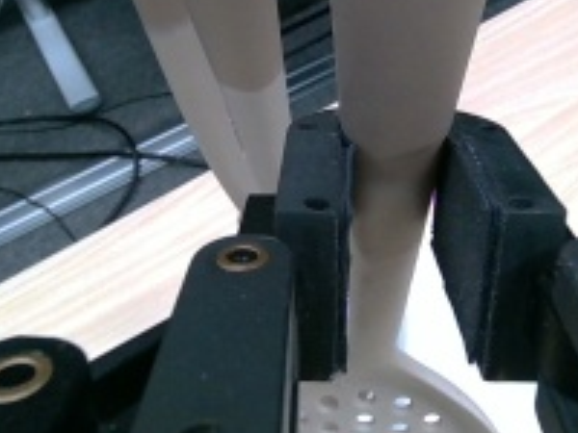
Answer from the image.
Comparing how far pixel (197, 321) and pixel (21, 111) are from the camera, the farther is pixel (21, 111).
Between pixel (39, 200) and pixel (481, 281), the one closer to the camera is pixel (481, 281).
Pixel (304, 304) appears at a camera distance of 8.3 centimeters.
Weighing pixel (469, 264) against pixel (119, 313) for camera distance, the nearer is pixel (469, 264).
